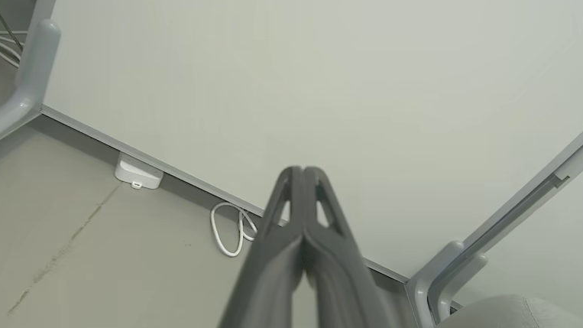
Prompt: How far is it from the spot at (442, 125) over to the white partition at pixel (360, 40)?
Response: 23.9 cm.

Prompt: Not the pixel distance, the real one: how far is the spot at (581, 277) from the spot at (18, 36)?
Response: 163.8 cm.

Prompt: The white partition at pixel (360, 40) or the spot at (196, 154), farther from camera?
Response: The spot at (196, 154).

Prompt: Estimate depth: the spot at (141, 14).
Response: 64.5 cm.

Prompt: What's the distance to the spot at (442, 125) from the camera position?
Response: 72.1 cm.

Prompt: The spot at (18, 36) closer than the spot at (208, 26)? (yes/no)
Response: No.

Prompt: How far does the camera sit from the spot at (581, 277)?
Response: 91.5 cm.

Prompt: Where along the depth axis is the spot at (258, 189), counting from the camera?
Response: 82.4 cm.

